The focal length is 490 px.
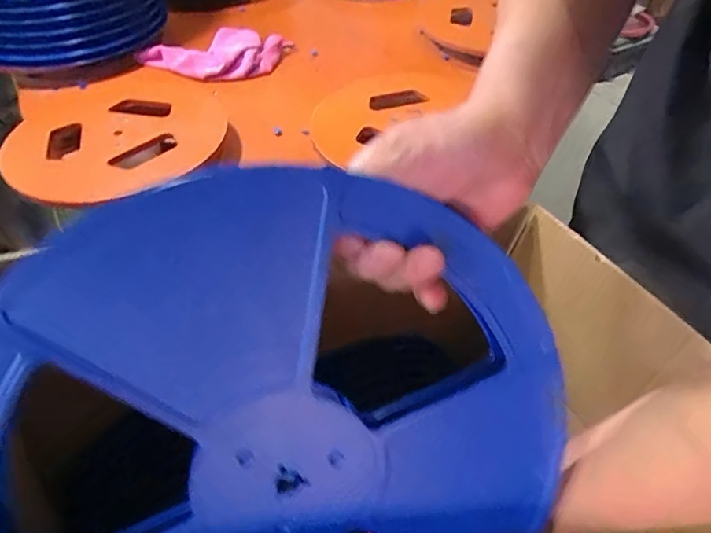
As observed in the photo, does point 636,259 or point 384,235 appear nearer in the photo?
point 384,235

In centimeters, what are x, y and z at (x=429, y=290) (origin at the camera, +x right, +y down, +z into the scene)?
(3.6, 1.2, 24.4)

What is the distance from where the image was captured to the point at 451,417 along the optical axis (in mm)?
278

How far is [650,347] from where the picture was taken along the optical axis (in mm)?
490

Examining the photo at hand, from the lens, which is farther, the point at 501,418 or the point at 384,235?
the point at 501,418

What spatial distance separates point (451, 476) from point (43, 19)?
0.836m

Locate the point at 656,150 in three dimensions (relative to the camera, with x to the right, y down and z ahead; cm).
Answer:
(30.0, -11.6, 49.3)

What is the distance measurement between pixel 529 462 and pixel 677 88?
15.60 inches

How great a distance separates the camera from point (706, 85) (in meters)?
0.461

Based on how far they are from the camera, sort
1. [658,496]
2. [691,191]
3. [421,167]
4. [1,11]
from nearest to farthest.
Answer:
[421,167] → [658,496] → [691,191] → [1,11]

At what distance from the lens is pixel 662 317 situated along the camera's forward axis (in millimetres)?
480

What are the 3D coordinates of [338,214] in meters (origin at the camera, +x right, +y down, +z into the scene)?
(-0.008, -0.025, 0.234)

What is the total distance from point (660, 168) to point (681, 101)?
64 mm

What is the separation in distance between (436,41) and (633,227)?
573mm

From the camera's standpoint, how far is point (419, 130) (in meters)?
0.241

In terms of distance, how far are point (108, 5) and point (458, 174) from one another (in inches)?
30.67

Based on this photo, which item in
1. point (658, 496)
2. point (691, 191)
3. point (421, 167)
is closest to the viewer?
point (421, 167)

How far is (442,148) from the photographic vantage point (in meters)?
0.237

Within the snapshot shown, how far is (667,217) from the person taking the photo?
1.605ft

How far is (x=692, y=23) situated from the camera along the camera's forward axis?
1.513 ft

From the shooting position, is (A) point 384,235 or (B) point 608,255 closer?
(A) point 384,235

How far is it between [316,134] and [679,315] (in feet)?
1.538

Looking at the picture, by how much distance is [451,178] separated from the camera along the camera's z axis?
0.242 meters
